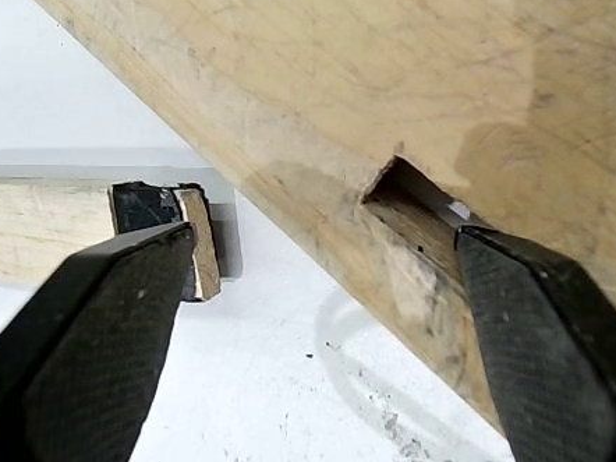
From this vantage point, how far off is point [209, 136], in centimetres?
11.8cm
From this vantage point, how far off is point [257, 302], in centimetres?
14.0cm
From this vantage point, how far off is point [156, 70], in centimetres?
12.1cm
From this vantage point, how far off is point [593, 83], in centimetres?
8.0cm
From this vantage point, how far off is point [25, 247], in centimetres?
16.2cm
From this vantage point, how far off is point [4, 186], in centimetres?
16.2cm
